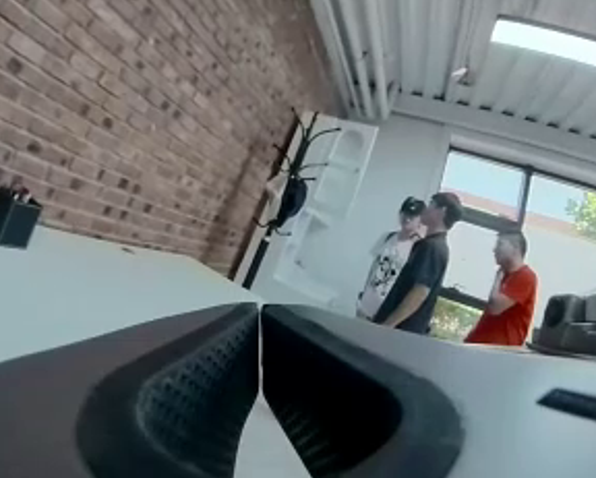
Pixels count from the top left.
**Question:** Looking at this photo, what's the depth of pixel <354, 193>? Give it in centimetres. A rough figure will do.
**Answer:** 205 centimetres or so.

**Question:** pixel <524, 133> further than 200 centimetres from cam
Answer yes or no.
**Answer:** Yes.

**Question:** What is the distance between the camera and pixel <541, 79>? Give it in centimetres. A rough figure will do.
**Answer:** Close to 232 centimetres.

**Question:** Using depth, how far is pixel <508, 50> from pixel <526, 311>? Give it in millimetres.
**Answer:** Roughly 2083 millimetres in a straight line.

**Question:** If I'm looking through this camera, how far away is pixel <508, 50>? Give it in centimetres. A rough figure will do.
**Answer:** Its depth is about 213 centimetres.

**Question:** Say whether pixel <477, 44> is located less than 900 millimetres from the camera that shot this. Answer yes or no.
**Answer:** No.

